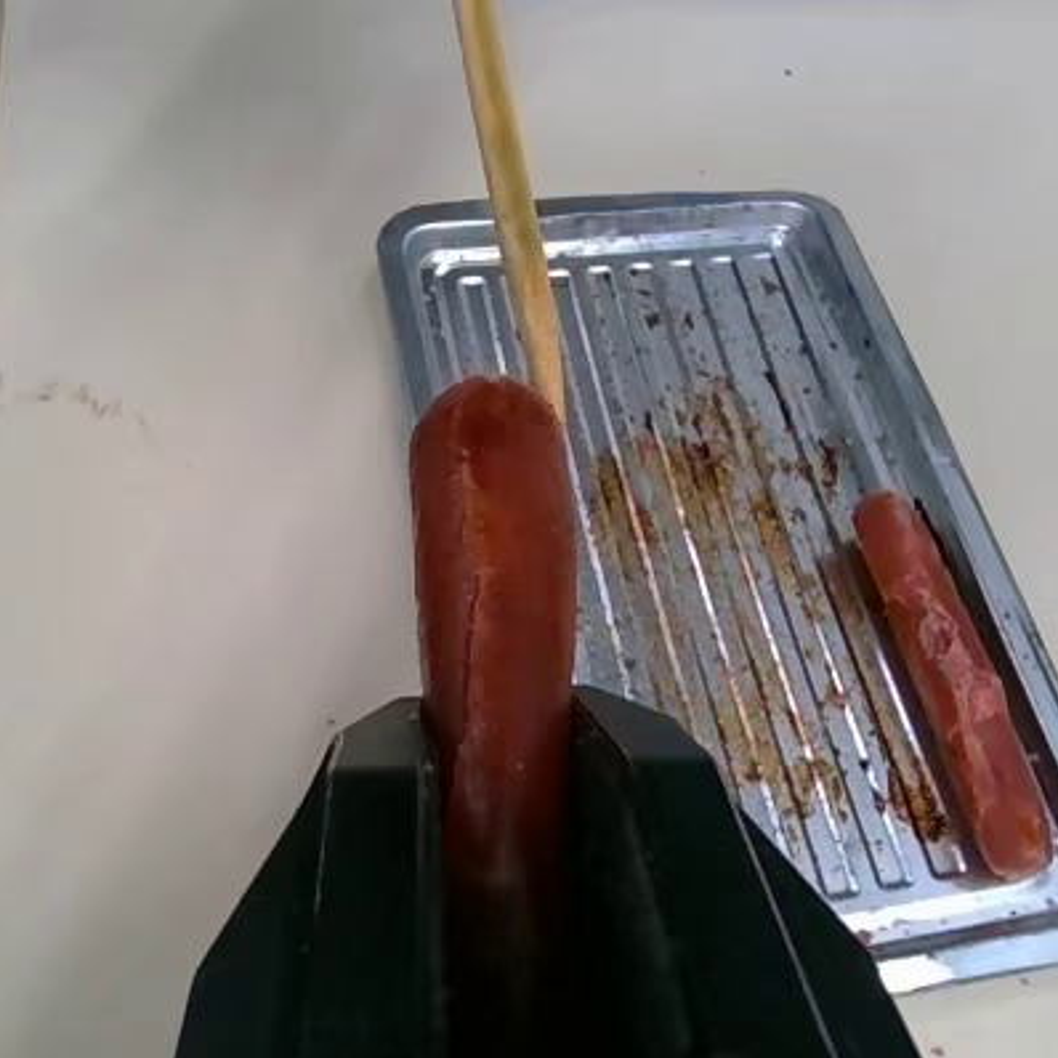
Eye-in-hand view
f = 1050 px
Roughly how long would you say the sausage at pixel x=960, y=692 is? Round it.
~9 centimeters.
